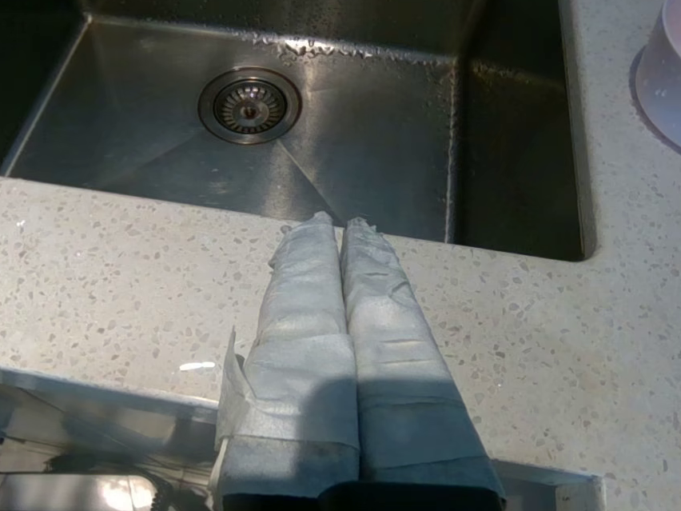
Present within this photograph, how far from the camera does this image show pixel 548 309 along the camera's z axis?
0.801 ft

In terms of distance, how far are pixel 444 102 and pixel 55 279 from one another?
50.9 cm

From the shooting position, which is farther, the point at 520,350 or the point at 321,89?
the point at 321,89

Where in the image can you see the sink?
(332, 147)

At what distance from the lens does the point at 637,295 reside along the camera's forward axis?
9.92 inches

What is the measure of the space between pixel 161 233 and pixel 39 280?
0.199 ft

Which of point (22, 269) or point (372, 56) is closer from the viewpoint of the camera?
point (22, 269)

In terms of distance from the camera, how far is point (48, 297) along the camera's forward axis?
0.225 m

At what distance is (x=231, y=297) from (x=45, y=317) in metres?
0.085

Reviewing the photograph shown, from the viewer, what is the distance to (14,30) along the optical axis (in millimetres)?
513

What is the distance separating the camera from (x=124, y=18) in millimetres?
647

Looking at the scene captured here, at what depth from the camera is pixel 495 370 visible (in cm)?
22.8

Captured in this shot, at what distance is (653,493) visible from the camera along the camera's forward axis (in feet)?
0.683

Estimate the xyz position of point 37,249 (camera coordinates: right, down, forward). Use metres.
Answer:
(-0.149, -0.003, 0.238)

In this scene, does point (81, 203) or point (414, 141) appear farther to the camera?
point (414, 141)

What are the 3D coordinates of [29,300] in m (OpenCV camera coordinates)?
(-0.144, 0.021, 0.224)

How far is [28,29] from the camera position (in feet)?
1.762

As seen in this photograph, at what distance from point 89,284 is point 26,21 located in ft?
1.529
